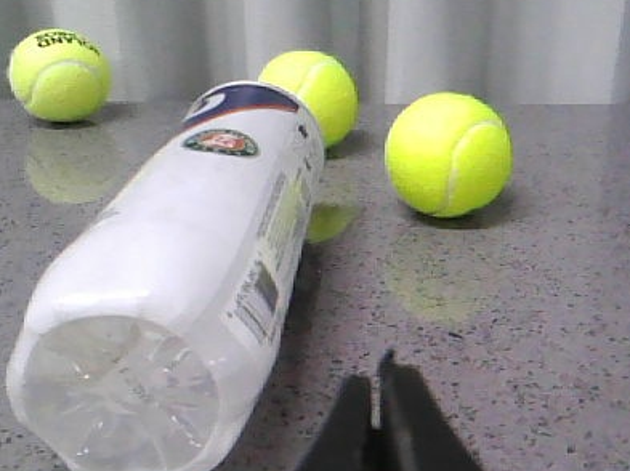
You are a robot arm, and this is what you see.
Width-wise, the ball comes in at 0.066 metres.
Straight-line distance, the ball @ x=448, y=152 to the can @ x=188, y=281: 0.200 metres.
